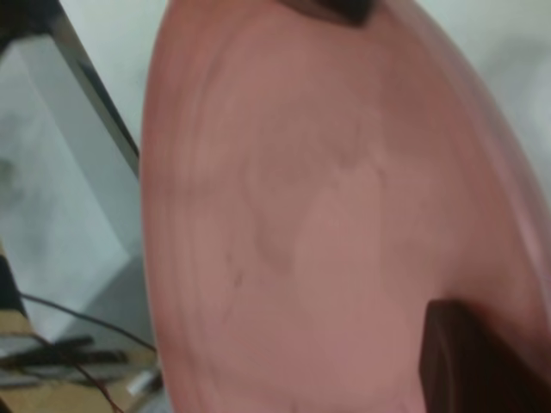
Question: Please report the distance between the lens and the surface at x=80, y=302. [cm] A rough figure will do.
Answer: About 92 centimetres.

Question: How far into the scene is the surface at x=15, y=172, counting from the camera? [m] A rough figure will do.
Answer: It's about 1.09 metres away.

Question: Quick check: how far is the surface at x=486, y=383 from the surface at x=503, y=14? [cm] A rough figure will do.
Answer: About 27 centimetres apart.

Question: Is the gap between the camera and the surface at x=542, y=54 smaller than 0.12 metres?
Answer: no

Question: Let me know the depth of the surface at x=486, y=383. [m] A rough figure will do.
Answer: 0.09 metres, roughly.

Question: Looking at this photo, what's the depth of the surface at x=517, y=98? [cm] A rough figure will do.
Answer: 29 centimetres.

